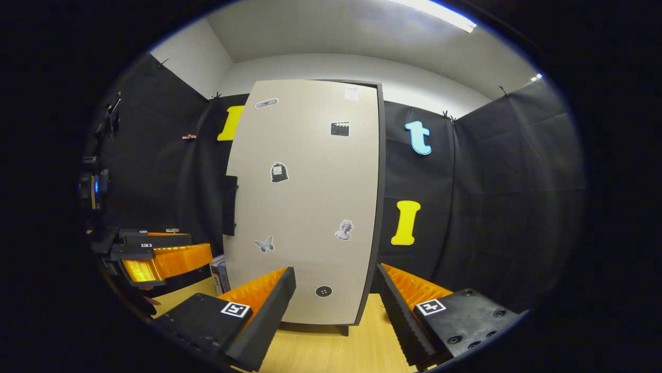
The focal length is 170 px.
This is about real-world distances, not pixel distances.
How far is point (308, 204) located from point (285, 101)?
27.1 cm

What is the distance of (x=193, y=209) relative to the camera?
0.813 meters

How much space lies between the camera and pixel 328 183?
314 mm

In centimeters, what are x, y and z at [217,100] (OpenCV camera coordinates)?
(-88.9, -77.5, 94.9)

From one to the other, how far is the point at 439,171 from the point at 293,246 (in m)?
0.987

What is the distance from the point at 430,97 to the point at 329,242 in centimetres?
141.3

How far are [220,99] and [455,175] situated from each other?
5.882ft

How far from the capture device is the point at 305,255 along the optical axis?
29.3cm

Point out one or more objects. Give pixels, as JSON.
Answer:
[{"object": "wooden tabletop", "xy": [331, 357]}]

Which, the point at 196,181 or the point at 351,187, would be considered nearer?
the point at 351,187

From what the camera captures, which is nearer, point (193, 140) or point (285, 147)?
point (285, 147)

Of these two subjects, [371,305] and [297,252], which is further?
[371,305]

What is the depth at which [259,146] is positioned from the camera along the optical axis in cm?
32.4

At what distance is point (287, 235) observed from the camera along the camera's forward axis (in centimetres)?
29.8

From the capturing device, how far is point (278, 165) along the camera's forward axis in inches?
12.54

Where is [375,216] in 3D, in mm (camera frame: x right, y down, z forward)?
(84, 64, 306)

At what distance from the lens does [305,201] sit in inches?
12.14

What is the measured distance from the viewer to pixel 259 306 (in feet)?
0.235
